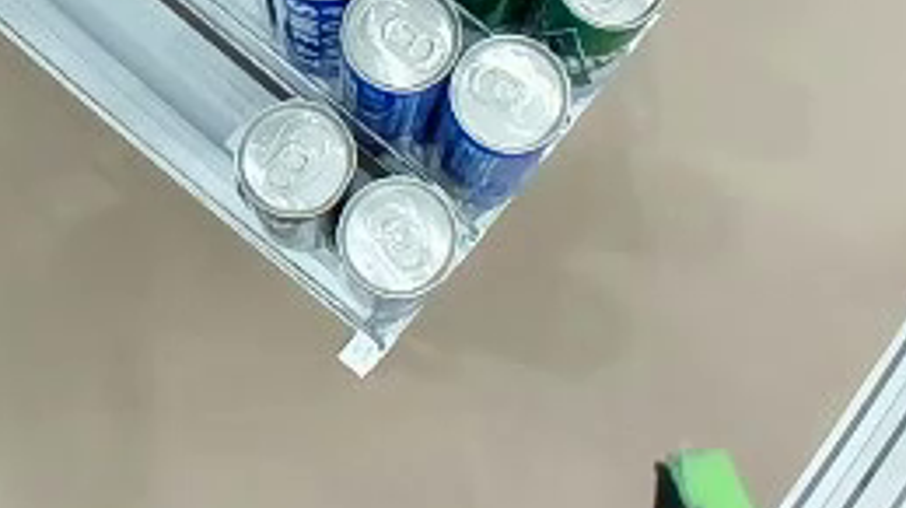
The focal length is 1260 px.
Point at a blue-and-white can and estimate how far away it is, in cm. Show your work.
Location: (404, 29)
Edge pixels: (344, 35), (446, 80)
Size in pixels = √((446 − 344)² + (80 − 35)²) = 111 px
Physical size ≈ 4.7 cm
Distance from the camera = focal length × physical size / size in pixels = 1260 × 4.7 / 111 = 53.4 cm
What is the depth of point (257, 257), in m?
0.653
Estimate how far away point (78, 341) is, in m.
0.642
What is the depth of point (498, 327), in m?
0.644
